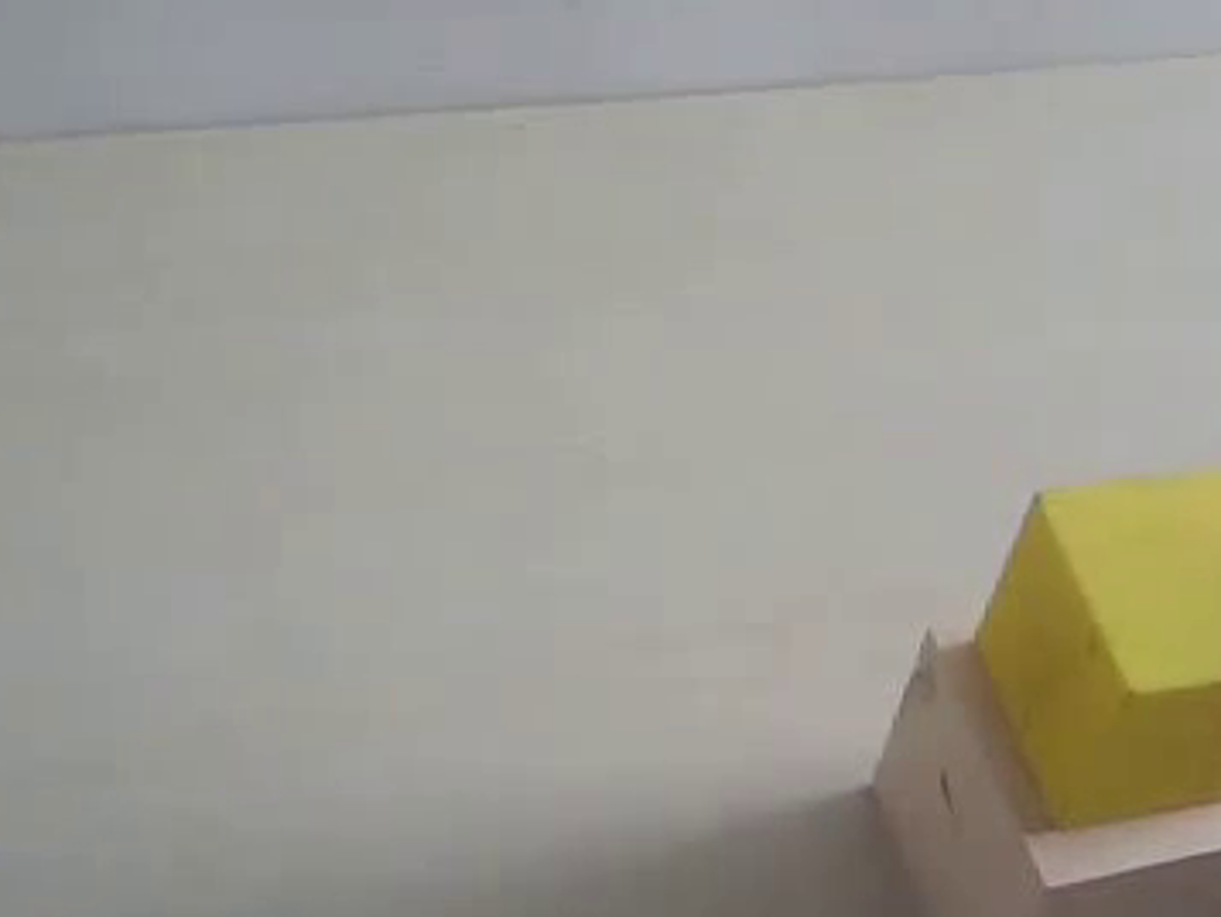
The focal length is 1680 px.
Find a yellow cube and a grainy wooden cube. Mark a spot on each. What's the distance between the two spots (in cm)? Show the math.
Yellow cube: at (1164, 638), depth ~ 37.2 cm
Grainy wooden cube: at (1041, 911), depth ~ 41.2 cm
Difference across the image ~ 7.0 cm
Depth difference = 41.2 - 37.2 = 4.0 cm
Total distance = sqrt(difference across the image**2 + depth difference**2) = sqrt(7.0**2 + 4.0**2) = 8.1 cm
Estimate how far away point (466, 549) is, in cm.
53.7
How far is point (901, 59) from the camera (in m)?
0.724
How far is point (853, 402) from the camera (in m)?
0.604
